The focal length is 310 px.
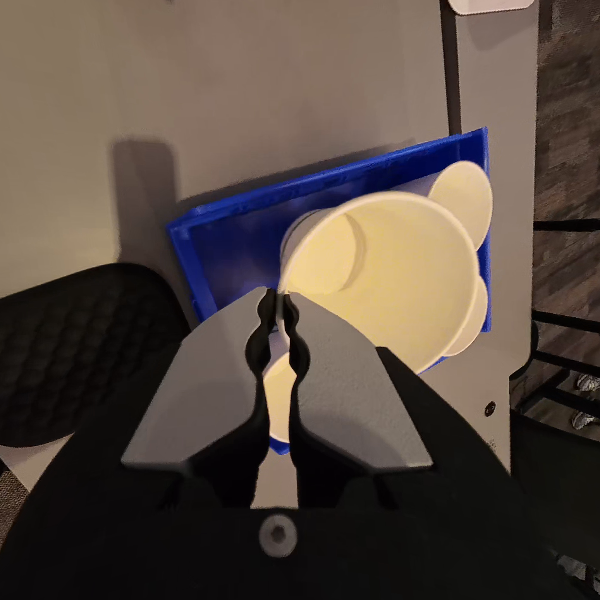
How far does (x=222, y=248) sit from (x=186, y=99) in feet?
0.420

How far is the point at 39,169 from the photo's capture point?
23.2cm

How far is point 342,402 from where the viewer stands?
0.248ft

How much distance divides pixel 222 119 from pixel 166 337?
20.6 cm

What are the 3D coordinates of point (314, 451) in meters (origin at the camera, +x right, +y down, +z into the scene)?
(0.003, 0.033, 0.066)

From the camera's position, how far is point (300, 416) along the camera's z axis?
71 mm

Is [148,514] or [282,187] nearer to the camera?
[148,514]

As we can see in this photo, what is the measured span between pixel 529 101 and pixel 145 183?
53.4 centimetres

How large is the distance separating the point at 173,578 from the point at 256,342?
6.2 cm

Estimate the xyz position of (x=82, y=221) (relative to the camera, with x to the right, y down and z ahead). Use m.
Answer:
(-0.181, -0.064, 0.251)

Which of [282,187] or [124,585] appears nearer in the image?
[124,585]

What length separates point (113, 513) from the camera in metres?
0.050

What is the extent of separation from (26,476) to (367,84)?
51.3 cm

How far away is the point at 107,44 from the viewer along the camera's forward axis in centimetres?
24.1

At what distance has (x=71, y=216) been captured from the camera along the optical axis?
247mm

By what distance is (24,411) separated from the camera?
0.773 ft

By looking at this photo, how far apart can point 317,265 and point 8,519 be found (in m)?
1.289

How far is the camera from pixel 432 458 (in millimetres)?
65

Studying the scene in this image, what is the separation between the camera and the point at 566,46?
1.640 m

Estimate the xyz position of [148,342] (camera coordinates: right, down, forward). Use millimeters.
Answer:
(-139, 39, 274)
